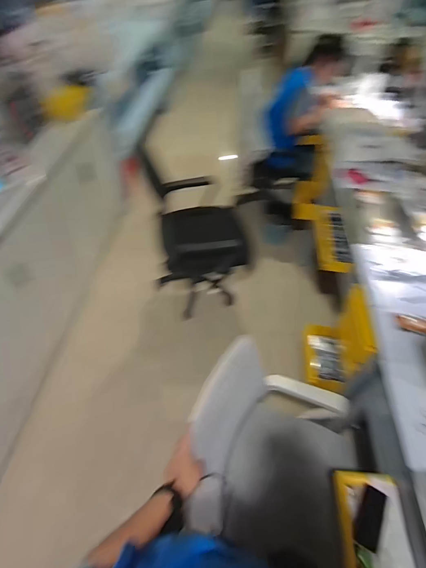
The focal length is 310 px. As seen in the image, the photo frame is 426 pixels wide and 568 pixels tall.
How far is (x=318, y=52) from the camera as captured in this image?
2301mm

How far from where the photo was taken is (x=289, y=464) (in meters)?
1.174

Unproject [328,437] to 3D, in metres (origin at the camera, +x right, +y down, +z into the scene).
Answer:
(0.440, 0.585, 1.178)

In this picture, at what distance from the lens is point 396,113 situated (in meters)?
2.128

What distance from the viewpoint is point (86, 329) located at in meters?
2.180

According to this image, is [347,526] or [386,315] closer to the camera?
[347,526]

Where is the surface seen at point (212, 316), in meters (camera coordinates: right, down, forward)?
(-0.001, 0.234, 2.202)

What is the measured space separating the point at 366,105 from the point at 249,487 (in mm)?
2593

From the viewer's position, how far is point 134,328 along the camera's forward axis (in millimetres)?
2349

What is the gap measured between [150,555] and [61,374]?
1.716m

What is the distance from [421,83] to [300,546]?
241.4 cm

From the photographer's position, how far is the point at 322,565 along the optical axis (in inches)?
40.83

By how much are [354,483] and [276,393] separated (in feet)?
1.310

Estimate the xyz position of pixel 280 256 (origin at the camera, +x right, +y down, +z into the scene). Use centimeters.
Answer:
(62.5, -25.6, 288.0)

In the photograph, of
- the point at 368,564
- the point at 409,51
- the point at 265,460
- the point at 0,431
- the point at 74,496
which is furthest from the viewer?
the point at 409,51

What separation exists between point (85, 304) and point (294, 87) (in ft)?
6.993

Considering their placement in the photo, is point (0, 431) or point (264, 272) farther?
point (264, 272)

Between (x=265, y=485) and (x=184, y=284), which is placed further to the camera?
(x=184, y=284)

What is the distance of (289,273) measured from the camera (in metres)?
2.409

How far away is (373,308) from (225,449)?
2.478ft

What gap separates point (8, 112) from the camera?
1.517 meters

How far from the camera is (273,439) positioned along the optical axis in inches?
47.54

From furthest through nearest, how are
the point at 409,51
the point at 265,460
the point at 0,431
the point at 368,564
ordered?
the point at 409,51 > the point at 0,431 > the point at 265,460 > the point at 368,564
